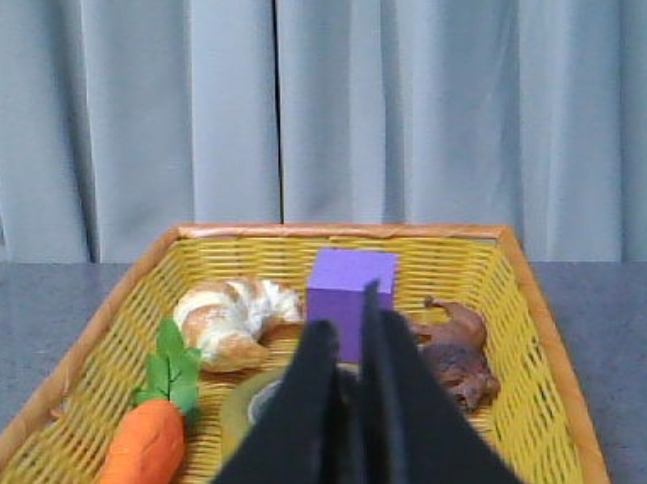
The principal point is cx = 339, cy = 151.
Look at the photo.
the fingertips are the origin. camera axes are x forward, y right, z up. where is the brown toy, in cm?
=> (42.6, 7.3, -10.5)
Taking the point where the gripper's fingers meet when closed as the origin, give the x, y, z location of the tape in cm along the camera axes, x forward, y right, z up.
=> (34.3, -5.4, -10.5)
